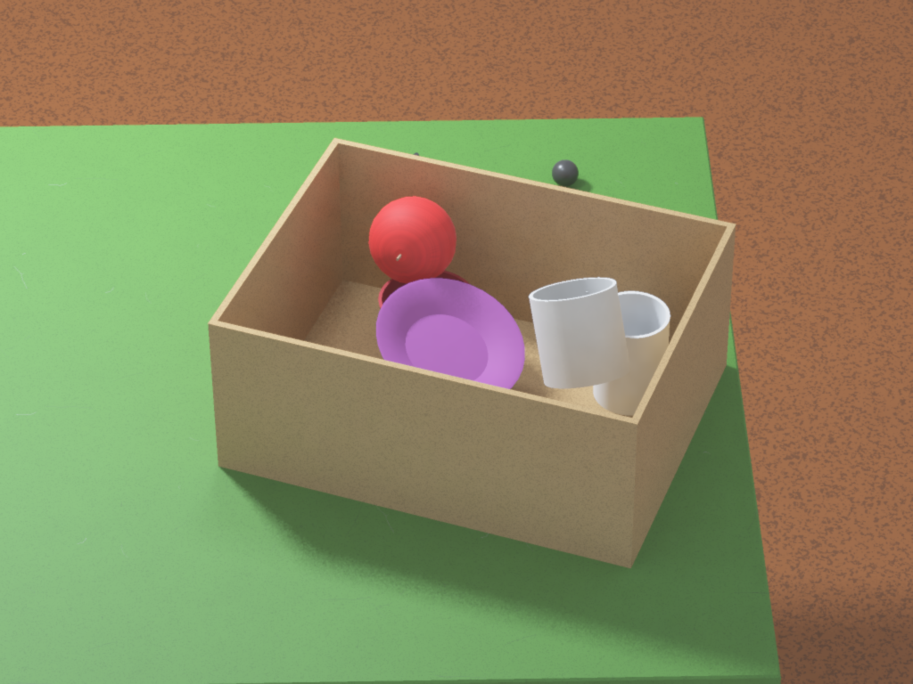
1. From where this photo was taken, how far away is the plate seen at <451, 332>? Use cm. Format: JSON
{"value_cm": 287}
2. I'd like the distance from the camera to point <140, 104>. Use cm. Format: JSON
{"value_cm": 438}
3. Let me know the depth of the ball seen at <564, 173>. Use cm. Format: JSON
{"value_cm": 317}
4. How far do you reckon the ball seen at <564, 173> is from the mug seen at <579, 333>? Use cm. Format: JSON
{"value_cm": 45}
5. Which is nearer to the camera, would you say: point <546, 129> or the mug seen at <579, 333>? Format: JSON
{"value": "mug seen at <579, 333>"}
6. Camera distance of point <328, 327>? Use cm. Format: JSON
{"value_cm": 300}
